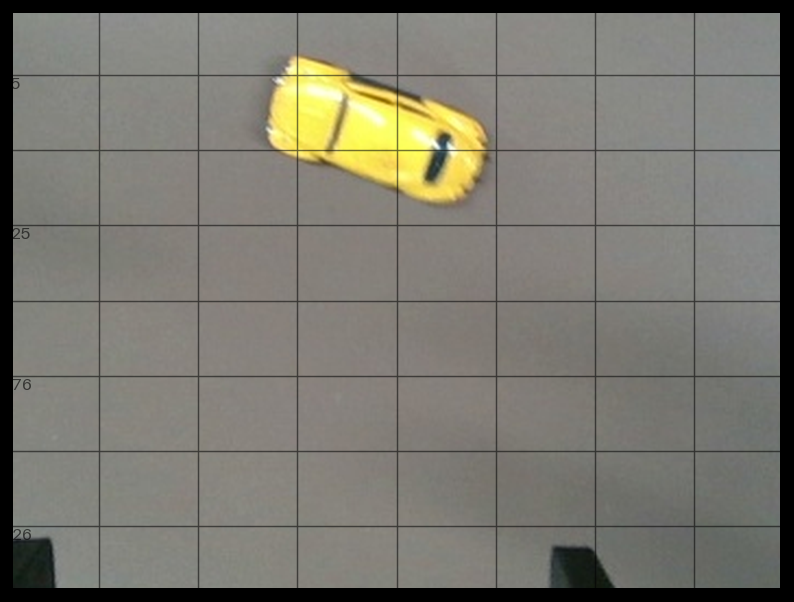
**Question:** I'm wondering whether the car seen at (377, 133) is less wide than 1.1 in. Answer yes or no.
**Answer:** no

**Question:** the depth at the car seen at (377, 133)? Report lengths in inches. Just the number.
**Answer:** 15.5

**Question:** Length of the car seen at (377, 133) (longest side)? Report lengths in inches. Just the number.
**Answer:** 4.2

